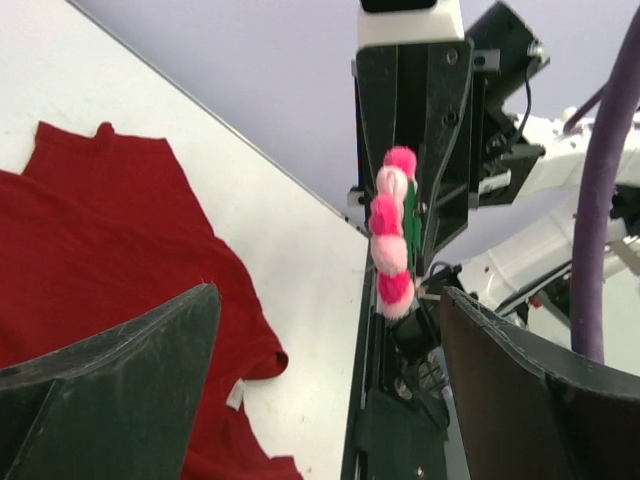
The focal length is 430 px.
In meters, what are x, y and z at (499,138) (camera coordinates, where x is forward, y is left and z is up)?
(0.342, -0.145, 0.082)

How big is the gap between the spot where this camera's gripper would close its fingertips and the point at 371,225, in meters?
0.03

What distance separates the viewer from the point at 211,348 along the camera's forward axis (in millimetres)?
143

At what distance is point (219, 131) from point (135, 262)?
339mm

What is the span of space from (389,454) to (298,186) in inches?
17.99

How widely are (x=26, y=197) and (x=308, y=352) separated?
327 mm

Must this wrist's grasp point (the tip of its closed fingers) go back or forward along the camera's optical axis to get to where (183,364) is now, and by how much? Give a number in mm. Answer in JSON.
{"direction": "back", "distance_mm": 31}

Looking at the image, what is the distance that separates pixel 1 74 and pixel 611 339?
283.2cm

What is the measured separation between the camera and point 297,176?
0.85 metres

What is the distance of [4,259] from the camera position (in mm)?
359

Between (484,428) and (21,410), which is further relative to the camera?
(484,428)

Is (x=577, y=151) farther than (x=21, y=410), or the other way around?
(x=577, y=151)

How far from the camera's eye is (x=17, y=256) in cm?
36.7

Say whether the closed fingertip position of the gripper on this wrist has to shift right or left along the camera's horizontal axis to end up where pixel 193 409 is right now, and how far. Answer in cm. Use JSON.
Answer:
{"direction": "left", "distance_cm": 3.9}

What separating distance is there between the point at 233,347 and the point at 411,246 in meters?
0.32

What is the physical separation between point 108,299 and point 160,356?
32.8 centimetres

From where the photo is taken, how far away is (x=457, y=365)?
12.2 cm

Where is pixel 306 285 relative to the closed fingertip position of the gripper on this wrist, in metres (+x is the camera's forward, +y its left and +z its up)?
(0.450, 0.020, -0.044)

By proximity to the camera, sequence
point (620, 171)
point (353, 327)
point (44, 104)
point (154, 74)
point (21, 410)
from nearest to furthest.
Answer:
point (21, 410) → point (620, 171) → point (44, 104) → point (353, 327) → point (154, 74)

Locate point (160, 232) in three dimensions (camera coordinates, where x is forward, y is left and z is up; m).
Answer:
(0.486, 0.175, 0.008)

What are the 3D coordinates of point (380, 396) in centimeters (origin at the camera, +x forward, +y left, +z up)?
(53.7, -7.7, -19.6)

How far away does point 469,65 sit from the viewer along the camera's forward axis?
0.704ft

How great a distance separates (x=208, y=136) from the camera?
0.68 meters

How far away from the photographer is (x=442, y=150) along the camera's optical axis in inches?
8.17

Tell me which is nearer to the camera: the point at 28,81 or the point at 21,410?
the point at 21,410

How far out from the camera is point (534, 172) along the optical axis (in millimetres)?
366

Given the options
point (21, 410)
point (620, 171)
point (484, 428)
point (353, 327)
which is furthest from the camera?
point (353, 327)
